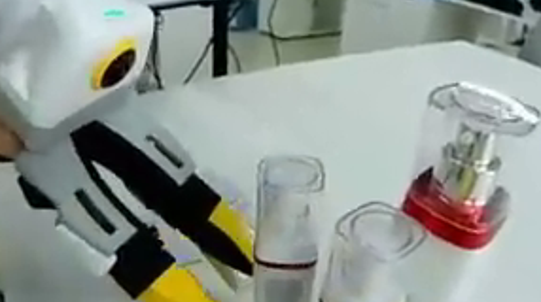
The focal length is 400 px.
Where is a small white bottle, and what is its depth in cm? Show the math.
Pixel: (286, 234)
Edges: (256, 258), (316, 261)
Apparent span = sqrt((316 - 256)^2 + (261 - 258)^2) = 60 px
Physical span ≈ 2.7 cm
Distance = focal length * physical span / apparent span = 400 * 2.7 / 60 = 18.0 cm
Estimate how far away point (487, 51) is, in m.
1.007
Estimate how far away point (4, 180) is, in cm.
33.7
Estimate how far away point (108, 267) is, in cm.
16.6
